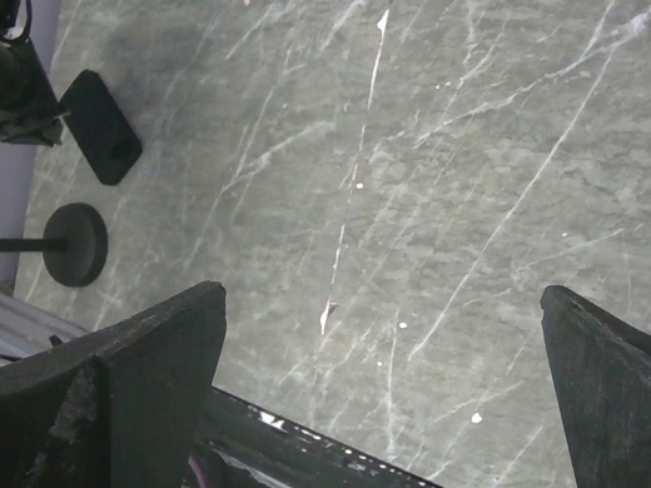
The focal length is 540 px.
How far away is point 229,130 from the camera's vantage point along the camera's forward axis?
0.626 meters

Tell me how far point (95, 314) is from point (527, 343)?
0.547 m

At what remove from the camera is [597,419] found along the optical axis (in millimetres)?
101

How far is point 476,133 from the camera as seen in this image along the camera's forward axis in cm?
47.6

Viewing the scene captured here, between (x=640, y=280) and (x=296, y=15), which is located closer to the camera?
(x=640, y=280)

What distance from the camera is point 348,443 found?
54.7cm

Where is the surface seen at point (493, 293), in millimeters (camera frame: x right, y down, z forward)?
(149, 44, 468)

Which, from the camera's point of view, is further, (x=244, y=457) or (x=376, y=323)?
(x=244, y=457)

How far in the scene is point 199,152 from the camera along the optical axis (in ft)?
2.128

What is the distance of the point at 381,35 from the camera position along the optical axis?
0.526 meters

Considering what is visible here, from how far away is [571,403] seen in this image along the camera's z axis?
0.118m

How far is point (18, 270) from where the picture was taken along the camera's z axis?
2.712 feet

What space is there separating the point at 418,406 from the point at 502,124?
10.66 inches

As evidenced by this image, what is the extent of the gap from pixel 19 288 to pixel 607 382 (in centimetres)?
87.2

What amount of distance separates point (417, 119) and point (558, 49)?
140 mm

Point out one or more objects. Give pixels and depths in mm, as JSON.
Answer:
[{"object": "phone", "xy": [103, 143], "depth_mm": 723}]

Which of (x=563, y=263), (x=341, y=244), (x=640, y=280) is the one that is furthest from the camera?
(x=341, y=244)

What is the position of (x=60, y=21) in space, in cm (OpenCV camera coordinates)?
(-35.7, -30.4, 78.2)
